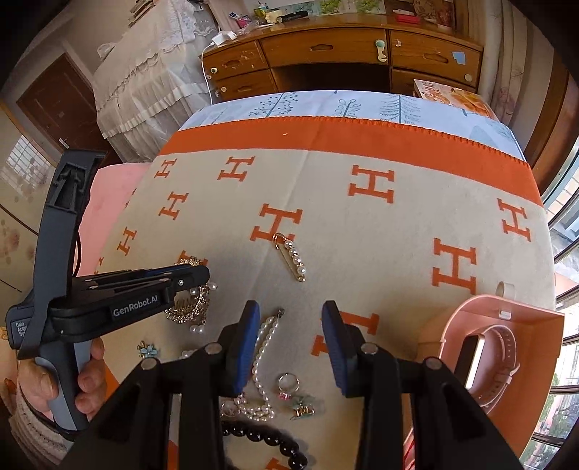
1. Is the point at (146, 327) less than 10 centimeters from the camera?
no
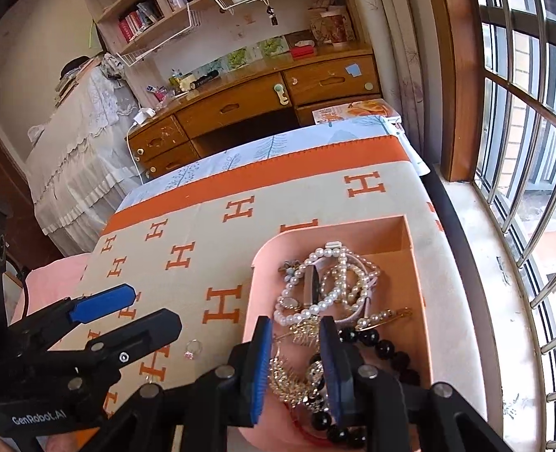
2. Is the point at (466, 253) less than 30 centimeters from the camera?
no
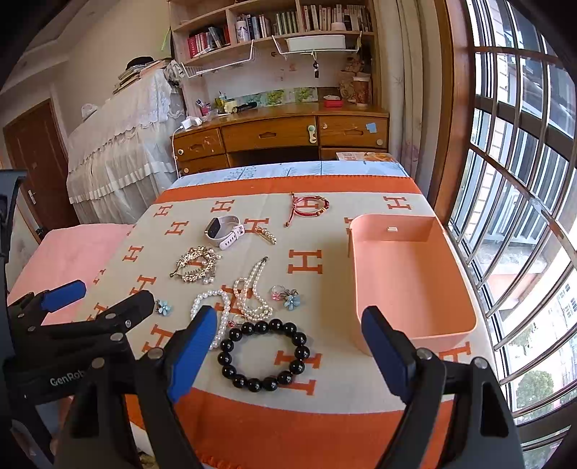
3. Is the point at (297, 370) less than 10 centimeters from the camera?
no
